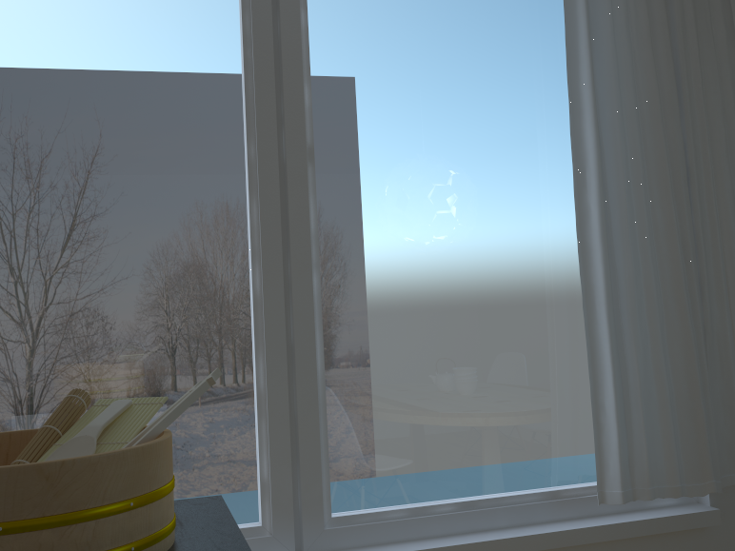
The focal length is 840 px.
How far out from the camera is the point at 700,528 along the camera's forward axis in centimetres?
281

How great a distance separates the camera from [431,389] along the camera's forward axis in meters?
2.69

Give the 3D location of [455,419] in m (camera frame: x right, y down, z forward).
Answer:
(0.28, 0.45, 2.70)

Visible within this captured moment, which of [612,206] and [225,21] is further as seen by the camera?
[612,206]

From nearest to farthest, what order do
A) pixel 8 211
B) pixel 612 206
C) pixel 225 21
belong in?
pixel 8 211, pixel 225 21, pixel 612 206

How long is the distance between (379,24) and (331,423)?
128cm

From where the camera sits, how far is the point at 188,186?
2519 millimetres

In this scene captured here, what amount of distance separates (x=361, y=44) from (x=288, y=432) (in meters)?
1.24

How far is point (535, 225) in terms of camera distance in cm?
282

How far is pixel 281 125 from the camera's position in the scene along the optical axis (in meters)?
2.63

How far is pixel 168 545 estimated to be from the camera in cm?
108

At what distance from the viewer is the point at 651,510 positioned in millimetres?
2808

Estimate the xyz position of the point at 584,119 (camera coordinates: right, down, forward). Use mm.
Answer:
(712, -513, 2742)

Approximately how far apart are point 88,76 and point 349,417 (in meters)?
1.29

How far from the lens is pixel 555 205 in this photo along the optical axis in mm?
2844

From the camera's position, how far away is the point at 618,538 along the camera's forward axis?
2.67m

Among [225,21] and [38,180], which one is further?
[225,21]

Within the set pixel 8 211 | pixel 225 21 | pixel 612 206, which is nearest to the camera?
pixel 8 211

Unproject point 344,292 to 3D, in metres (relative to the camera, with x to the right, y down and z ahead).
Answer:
(-0.07, 0.05, 2.63)

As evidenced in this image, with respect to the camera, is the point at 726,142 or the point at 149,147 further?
the point at 726,142

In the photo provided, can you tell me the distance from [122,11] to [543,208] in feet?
4.87

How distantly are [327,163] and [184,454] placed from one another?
3.19ft

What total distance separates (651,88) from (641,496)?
1310 millimetres
